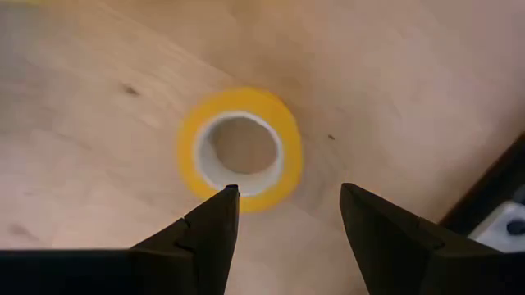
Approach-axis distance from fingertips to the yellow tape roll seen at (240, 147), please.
48 mm.

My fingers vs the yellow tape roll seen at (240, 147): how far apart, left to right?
Left by 24 mm.

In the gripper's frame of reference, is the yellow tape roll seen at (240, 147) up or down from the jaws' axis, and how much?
Up by 3 mm.

